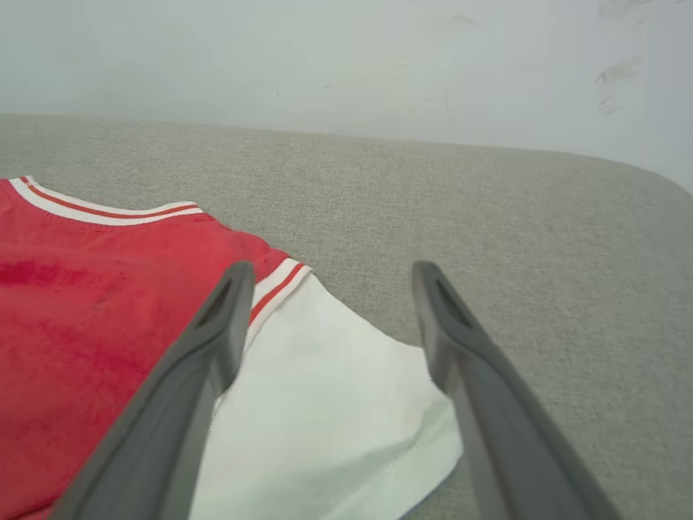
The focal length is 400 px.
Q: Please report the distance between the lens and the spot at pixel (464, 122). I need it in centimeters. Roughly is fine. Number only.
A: 55
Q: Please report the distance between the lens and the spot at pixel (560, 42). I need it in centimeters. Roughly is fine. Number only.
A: 48
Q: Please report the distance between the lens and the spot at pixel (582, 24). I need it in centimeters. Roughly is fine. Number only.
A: 46
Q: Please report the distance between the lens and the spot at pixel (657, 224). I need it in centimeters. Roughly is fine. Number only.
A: 30
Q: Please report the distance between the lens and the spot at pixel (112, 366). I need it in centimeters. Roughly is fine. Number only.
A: 16
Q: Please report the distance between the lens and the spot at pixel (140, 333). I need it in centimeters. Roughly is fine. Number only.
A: 17
